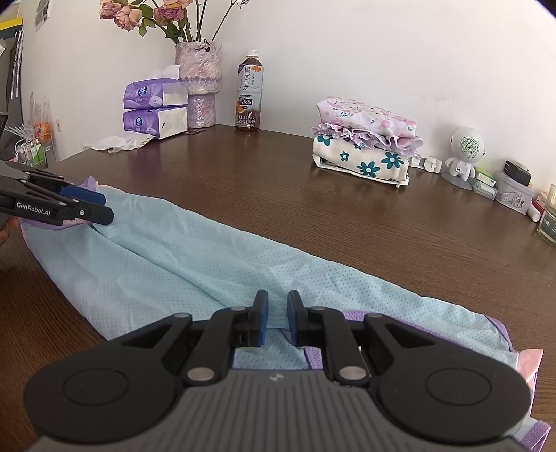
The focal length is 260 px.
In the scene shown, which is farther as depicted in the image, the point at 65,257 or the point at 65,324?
the point at 65,257

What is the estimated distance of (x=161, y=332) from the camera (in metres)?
0.07

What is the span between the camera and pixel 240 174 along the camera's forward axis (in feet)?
1.21

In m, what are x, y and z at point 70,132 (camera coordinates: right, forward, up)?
(-1.195, 1.048, 0.594)

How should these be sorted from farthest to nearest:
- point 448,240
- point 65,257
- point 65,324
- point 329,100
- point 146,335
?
point 329,100 > point 448,240 > point 65,257 > point 65,324 > point 146,335

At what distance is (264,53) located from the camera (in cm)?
54.5

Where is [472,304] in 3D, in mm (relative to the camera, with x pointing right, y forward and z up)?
(178, 182, -63)

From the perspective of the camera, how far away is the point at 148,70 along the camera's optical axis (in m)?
0.68

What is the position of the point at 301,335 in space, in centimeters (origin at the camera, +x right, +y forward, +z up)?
(0.9, 9.7, -4.0)

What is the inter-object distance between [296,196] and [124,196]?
0.700 ft

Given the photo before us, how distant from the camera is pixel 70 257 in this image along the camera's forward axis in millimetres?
180

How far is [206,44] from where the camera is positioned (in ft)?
1.61

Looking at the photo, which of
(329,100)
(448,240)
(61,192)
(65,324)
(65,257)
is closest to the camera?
(65,324)

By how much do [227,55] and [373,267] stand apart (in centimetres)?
66.6

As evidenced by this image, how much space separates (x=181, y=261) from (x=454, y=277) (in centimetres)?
25.1

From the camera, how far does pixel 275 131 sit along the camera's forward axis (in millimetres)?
641

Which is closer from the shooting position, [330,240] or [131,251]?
[131,251]

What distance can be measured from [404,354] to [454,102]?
0.62m

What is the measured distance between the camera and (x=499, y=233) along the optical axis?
11.82 inches

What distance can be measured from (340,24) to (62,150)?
67.20 inches

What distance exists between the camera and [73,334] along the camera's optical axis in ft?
0.42

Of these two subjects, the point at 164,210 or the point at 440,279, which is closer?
the point at 440,279

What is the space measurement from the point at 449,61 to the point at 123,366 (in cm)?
68.8
